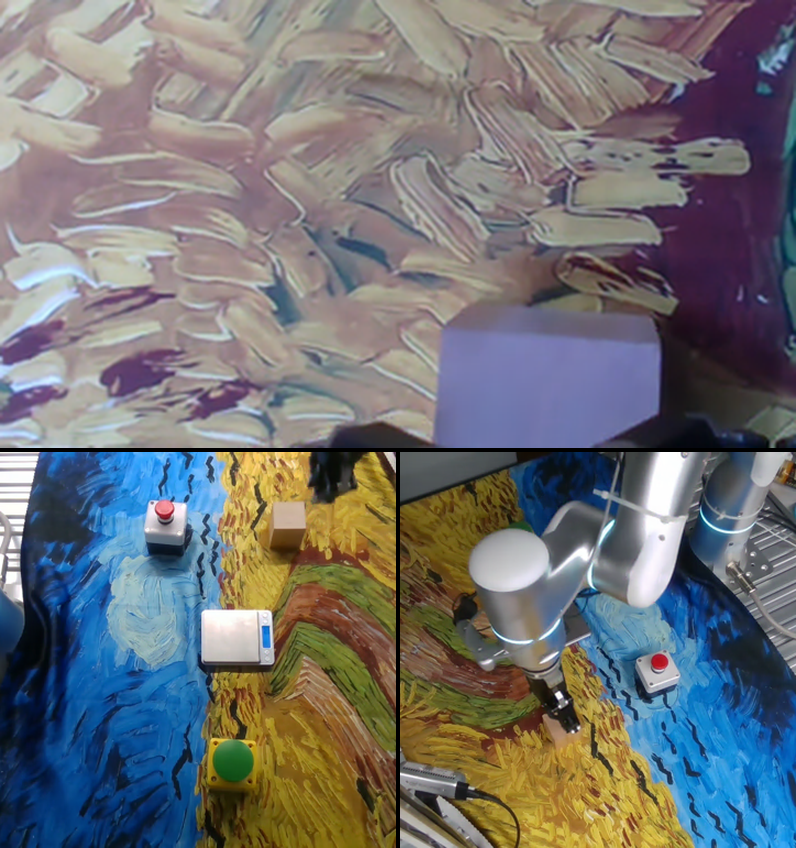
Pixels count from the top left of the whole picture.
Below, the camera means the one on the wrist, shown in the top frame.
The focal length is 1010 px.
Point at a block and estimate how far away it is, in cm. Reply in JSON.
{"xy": [549, 388], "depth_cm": 26.5}
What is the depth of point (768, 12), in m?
0.326
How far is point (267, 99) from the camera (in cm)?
33.6
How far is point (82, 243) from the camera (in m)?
0.339
